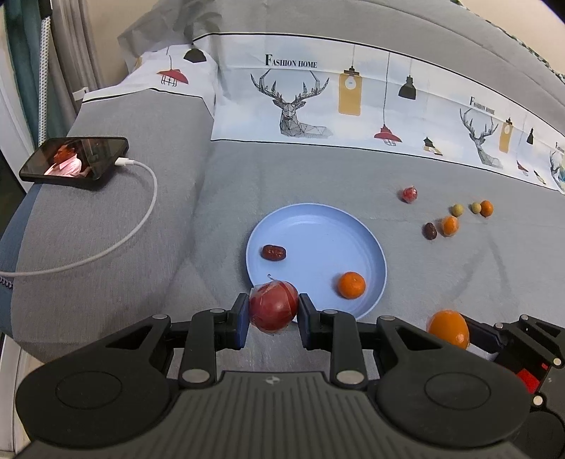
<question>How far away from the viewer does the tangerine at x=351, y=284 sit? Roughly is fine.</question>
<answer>Around 0.32m.</answer>
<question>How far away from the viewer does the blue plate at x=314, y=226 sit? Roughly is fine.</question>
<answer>Around 0.40m.</answer>
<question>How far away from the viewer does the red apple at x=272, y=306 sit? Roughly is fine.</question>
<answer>Around 0.13m.</answer>
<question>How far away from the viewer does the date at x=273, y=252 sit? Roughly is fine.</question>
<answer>Around 0.35m.</answer>
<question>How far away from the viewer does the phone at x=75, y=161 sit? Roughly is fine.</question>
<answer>Around 0.22m.</answer>
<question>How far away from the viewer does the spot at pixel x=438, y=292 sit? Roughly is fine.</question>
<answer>Around 0.35m.</answer>
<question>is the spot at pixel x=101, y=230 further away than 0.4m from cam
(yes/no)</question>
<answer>No.</answer>
